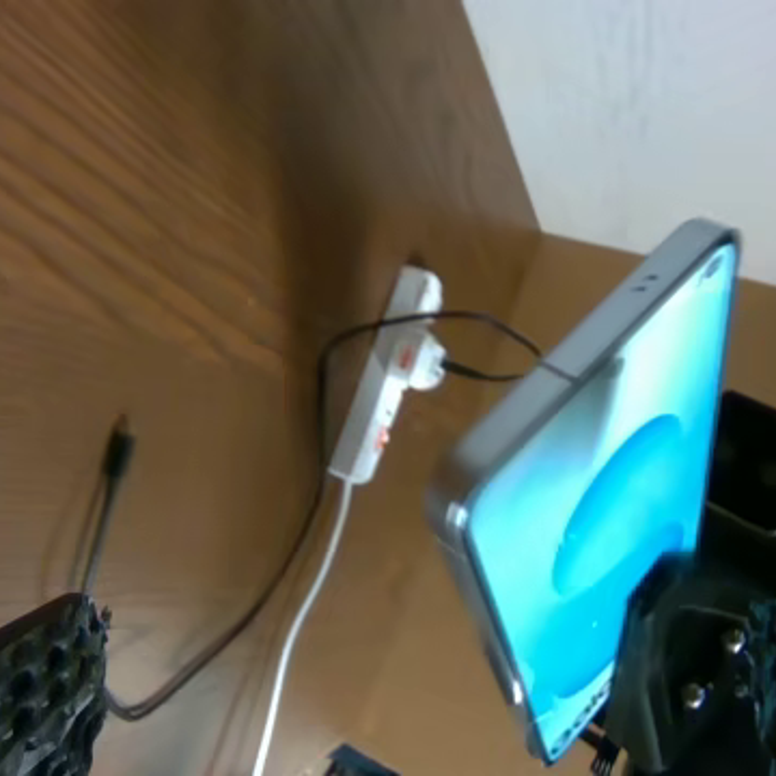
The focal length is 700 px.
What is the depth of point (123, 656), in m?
0.447
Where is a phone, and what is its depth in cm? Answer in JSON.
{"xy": [572, 481], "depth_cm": 11.4}
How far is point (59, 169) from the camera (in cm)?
29.3
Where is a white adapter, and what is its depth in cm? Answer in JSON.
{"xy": [404, 365], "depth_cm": 61.8}
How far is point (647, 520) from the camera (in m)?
0.149
